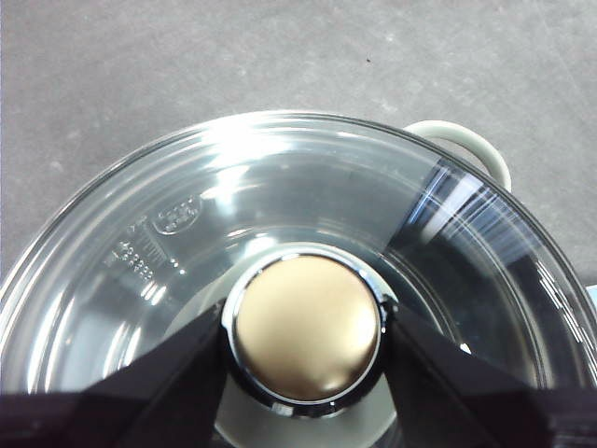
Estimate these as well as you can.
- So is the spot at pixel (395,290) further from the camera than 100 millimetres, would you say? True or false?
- True.
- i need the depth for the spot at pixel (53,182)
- 345 millimetres.
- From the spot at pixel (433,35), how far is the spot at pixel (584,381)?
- 371 millimetres.
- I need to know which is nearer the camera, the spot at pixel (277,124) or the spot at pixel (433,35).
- The spot at pixel (277,124).
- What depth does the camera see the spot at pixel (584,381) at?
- 172 millimetres.
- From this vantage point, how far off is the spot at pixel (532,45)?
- 438 millimetres.
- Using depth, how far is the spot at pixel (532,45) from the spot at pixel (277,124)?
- 364 millimetres.
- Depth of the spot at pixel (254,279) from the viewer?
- 113 millimetres.
